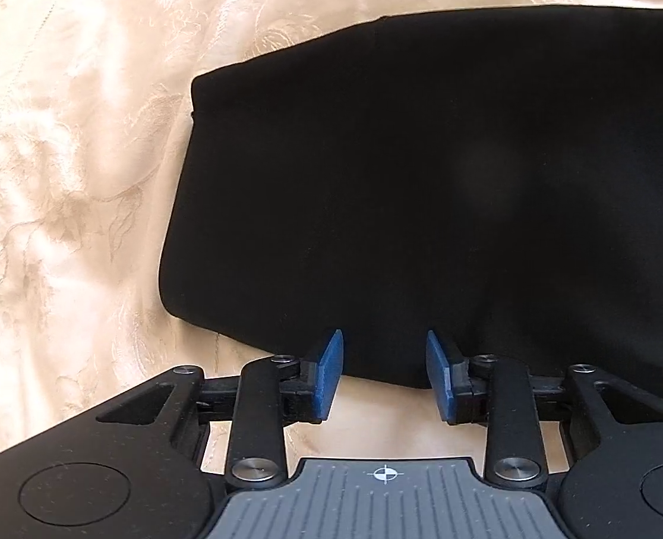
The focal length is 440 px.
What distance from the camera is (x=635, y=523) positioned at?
43mm

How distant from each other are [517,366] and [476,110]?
11.1 centimetres

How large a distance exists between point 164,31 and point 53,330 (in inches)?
8.91

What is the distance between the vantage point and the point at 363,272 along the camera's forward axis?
0.182m

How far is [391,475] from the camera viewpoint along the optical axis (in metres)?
0.063

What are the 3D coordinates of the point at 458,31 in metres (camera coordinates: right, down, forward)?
(0.052, -0.101, 0.164)

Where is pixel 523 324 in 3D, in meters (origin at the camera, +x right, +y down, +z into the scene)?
(0.070, 0.021, 0.152)

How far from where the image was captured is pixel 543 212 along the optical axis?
0.151 m

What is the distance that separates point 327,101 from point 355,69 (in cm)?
2.0

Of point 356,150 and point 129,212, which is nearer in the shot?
point 356,150

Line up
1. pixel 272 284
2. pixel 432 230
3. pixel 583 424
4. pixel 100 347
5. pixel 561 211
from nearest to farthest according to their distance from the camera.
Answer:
pixel 583 424
pixel 561 211
pixel 432 230
pixel 272 284
pixel 100 347

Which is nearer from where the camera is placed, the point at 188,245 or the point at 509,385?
the point at 509,385

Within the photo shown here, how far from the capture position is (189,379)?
9.8 centimetres

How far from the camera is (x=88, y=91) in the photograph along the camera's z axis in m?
0.292

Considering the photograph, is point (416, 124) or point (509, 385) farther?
point (416, 124)

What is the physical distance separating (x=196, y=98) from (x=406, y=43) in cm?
11.9

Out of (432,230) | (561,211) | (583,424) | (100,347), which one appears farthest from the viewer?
(100,347)

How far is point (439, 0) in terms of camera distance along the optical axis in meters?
0.192

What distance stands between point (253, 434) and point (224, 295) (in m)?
0.141

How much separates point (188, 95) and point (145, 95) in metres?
0.043

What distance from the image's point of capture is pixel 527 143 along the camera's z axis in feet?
0.510

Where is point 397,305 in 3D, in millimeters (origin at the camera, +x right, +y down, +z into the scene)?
(26, 14, 174)

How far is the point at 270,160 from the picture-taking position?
20.3 centimetres
